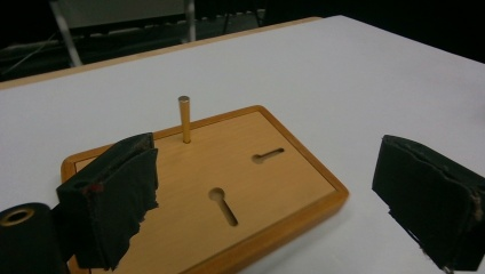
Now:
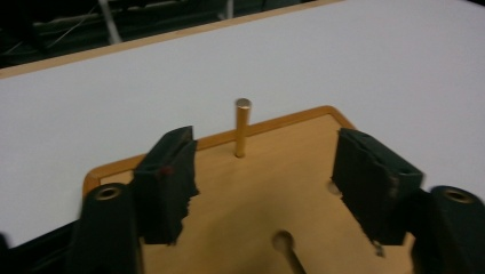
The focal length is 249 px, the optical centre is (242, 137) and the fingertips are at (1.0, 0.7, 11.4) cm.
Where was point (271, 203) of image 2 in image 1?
[209, 172]
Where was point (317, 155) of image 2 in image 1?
[246, 139]
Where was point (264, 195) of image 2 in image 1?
[205, 167]
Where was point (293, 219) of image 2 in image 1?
[225, 180]
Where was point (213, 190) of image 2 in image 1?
[165, 165]
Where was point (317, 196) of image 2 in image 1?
[243, 165]
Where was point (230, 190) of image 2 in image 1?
[178, 165]
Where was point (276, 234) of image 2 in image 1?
[212, 190]
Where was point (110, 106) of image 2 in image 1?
[79, 114]
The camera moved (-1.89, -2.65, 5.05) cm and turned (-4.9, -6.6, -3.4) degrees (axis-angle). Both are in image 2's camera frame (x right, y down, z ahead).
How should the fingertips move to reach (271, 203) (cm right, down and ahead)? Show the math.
Match in image 1: (209, 172)
Lens distortion: small
With the camera's turn undone = (209, 172) rotated by (4.9, 6.6, 3.4) degrees = (237, 149)
Shift in y = 149 - 203 = -54 px
Pixels from centre = 149 - 137 = 12 px
Depth = (focal length * move down - pixels from centre * move ahead) / shift = (249 * (-2.65) - 12 * 5.05) / (-54) = (-659.85 - 60.6) / (-54) = -720.45 / (-54) = 13.3 cm
Right of the camera = (x - centre x) * depth / focal length = (271 - 242) * 13.3 / 249 = 1.5 cm
Down from the camera = (y - centre y) * depth / focal length = (203 - 137) * 13.3 / 249 = 3.5 cm
From the fingertips = (right, down, depth) - fingertips = (1.5, 3.5, 13.3) - (1.0, 0.7, 11.4) = (0.5, 2.8, 1.9) cm
Would closing now pinch that exact spot? no
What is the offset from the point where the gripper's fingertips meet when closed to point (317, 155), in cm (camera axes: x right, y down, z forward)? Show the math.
Match in image 1: (246, 139)
Lens distortion: small
With the camera's turn undone = (246, 139) rotated by (4.9, 6.6, 3.4) degrees = (275, 119)
Shift in x = 275 - 317 = -42 px
Pixels from centre = 275 - 242 = 33 px
Depth = (focal length * move right - pixels from centre * move ahead) / shift = (249 * (-1.89) - 33 * 5.05) / (-42) = (-470.61 - 166.65) / (-42) = -637.26 / (-42) = 15.2 cm
Right of the camera = (x - centre x) * depth / focal length = (317 - 242) * 15.2 / 249 = 4.6 cm
Down from the camera = (y - centre y) * depth / focal length = (155 - 137) * 15.2 / 249 = 1.1 cm
From the fingertips = (right, down, depth) - fingertips = (4.6, 1.1, 15.2) - (1.0, 0.7, 11.4) = (3.6, 0.4, 3.8) cm
Would closing now pinch that exact spot? no
